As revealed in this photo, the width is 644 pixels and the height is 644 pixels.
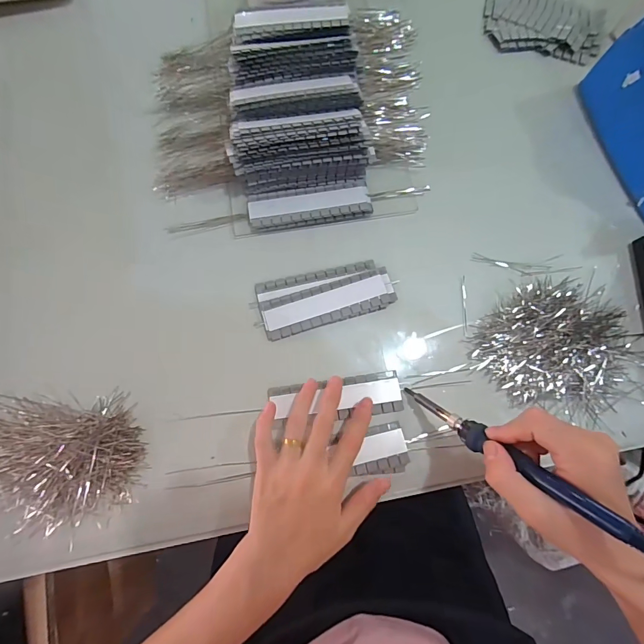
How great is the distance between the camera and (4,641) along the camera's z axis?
1.873ft

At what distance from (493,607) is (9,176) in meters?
0.77

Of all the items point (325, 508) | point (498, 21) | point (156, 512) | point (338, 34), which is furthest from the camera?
point (498, 21)

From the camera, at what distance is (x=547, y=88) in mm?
465

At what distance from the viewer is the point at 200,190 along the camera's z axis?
1.425 feet

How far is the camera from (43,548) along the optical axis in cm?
33.7

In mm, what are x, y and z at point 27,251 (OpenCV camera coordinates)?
(-343, -82, 449)

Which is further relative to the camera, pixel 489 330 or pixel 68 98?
pixel 68 98

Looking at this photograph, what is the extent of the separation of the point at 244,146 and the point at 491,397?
347 mm

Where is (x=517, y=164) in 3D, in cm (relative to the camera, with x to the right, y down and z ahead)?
(22.8, -18.3, 45.1)

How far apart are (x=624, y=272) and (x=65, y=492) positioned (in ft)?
1.95

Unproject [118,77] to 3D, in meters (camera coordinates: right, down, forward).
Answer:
(-0.280, -0.337, 0.532)

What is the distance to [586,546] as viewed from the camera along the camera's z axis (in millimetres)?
255

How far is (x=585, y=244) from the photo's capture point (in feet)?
1.38

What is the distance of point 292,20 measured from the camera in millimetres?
427

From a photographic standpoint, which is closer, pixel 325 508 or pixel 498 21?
pixel 325 508

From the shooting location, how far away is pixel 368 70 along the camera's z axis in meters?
0.44

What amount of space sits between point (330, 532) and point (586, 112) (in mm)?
534

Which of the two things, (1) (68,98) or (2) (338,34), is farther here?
(1) (68,98)

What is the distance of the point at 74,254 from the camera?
47.0 cm

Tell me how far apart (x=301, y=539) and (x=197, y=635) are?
100 millimetres

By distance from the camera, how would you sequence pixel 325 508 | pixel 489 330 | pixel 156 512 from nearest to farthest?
pixel 325 508 → pixel 156 512 → pixel 489 330

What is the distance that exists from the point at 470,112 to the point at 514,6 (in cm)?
14.9
